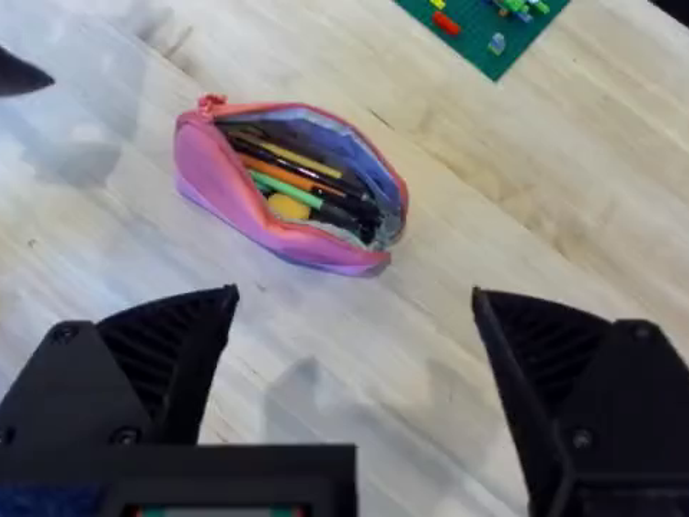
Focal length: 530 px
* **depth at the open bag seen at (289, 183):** 476 mm
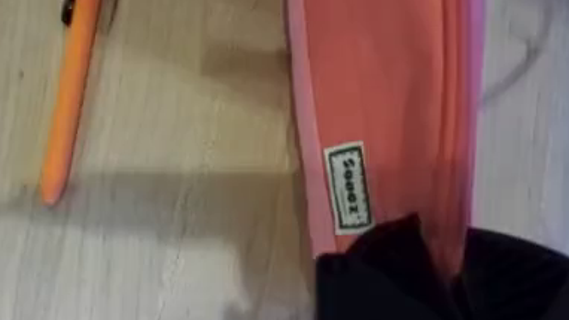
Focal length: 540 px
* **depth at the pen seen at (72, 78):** 253 mm
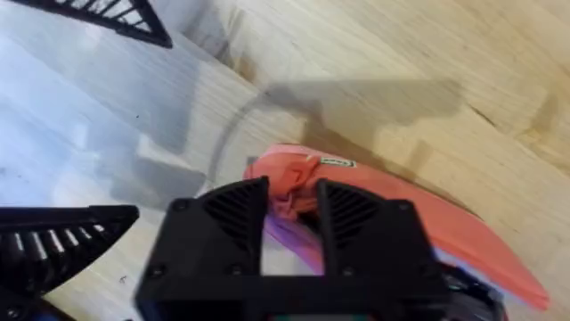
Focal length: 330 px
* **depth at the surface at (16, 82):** 286 mm
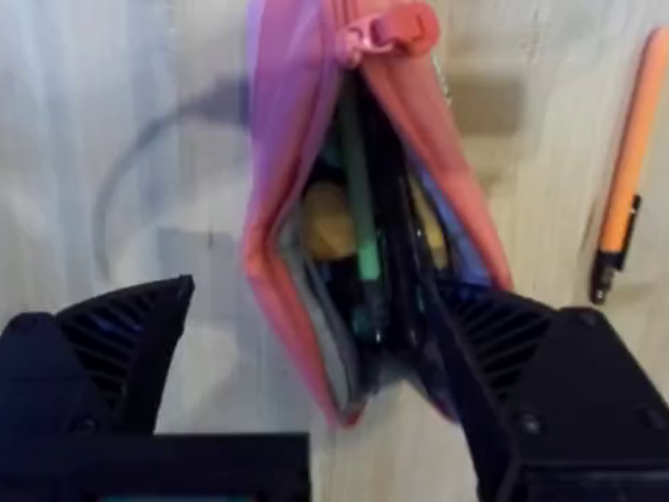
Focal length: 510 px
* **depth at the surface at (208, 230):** 286 mm
